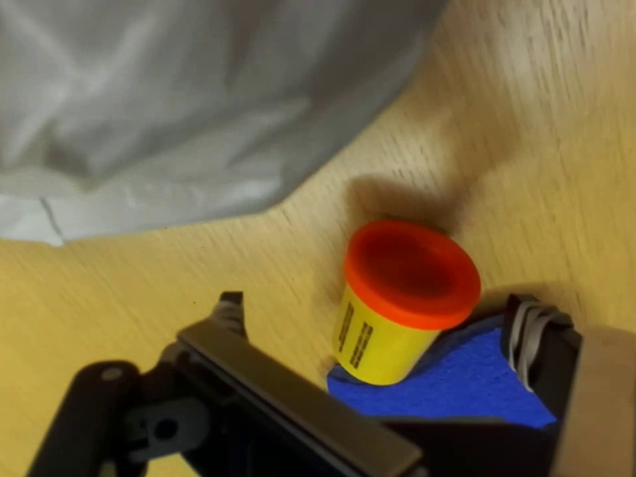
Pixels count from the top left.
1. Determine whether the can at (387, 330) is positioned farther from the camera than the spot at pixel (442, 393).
No.
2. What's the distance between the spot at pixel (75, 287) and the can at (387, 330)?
About 15.5 cm.
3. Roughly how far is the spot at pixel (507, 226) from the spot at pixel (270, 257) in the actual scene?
About 9.9 cm.
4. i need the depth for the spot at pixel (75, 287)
About 23.2 cm.
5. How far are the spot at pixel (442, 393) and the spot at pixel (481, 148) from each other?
About 10.8 cm.
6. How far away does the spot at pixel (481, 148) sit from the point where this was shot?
About 18.4 cm.
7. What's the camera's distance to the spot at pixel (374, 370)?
About 19.7 cm.
